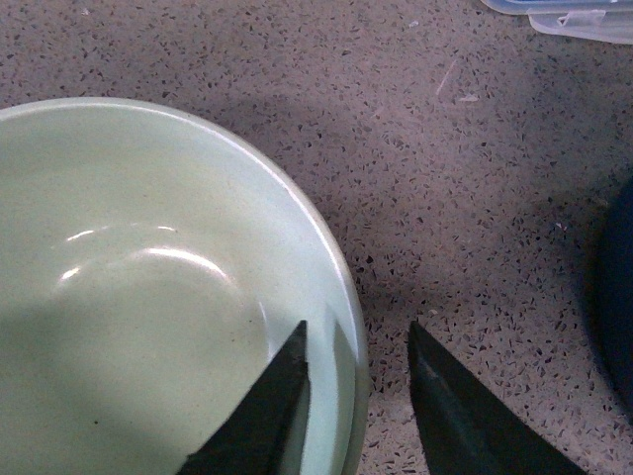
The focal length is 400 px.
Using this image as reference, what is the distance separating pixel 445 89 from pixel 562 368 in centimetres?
11.0

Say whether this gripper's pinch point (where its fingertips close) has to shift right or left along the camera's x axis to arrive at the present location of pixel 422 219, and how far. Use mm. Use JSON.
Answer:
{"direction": "right", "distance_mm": 30}

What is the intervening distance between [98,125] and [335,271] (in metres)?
0.07

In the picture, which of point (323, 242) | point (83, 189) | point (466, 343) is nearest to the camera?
point (323, 242)

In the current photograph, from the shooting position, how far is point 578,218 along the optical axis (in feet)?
0.48

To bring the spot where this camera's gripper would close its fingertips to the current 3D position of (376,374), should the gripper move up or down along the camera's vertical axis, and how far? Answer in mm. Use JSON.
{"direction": "down", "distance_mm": 21}

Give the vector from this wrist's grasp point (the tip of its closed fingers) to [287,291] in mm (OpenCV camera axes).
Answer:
(-17, -7, 20)

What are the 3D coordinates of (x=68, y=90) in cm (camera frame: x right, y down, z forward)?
(-9.2, -5.6, 14.4)

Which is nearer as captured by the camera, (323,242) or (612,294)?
(323,242)

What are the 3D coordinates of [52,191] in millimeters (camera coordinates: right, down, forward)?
(-72, -14, 107)

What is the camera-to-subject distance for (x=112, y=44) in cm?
15.0

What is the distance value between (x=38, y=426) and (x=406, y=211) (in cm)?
13.7

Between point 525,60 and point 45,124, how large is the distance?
0.17 m

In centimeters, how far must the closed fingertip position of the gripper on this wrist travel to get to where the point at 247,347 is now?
4.2

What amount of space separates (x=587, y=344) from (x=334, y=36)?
5.81 inches

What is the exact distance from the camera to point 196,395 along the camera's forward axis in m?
0.12

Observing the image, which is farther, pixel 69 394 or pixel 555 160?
pixel 555 160

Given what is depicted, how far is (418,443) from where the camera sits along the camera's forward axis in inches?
4.90

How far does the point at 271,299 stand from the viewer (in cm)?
12.7

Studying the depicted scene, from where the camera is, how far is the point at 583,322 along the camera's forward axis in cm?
13.7

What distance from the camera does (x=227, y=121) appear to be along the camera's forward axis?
14.5cm

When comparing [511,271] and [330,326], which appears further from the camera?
[511,271]

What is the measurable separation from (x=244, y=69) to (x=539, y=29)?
11.9 centimetres

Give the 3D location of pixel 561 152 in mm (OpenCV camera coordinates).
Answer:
(94, -35, 151)

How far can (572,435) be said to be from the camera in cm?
12.8

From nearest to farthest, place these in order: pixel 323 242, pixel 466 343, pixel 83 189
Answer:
pixel 323 242, pixel 83 189, pixel 466 343

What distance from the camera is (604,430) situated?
0.423ft
